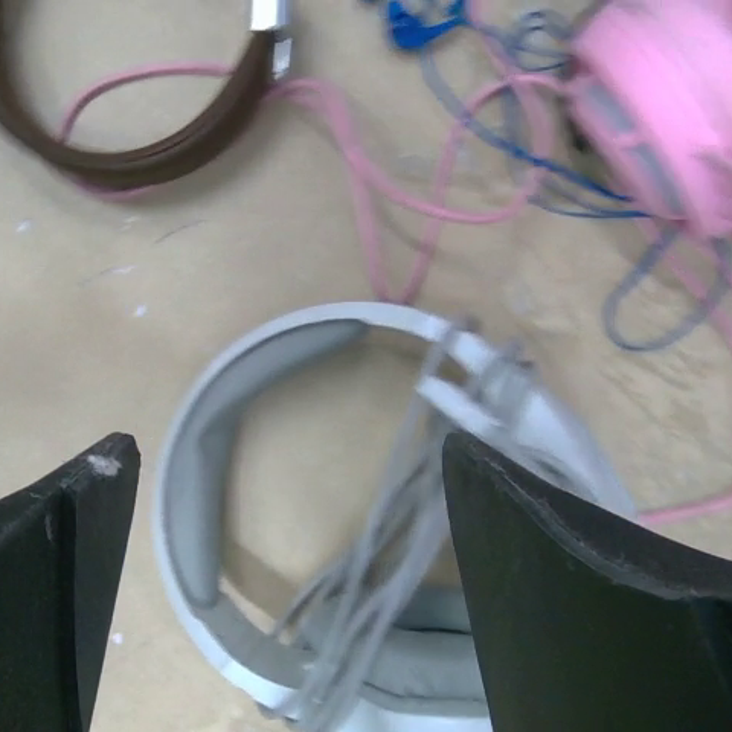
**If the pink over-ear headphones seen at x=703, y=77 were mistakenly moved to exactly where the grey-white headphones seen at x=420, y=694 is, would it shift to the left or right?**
left

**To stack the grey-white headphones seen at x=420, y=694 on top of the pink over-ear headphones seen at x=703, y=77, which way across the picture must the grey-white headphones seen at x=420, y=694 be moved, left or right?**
right

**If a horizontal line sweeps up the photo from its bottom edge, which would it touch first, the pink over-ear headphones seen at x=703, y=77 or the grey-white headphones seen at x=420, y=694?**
the grey-white headphones

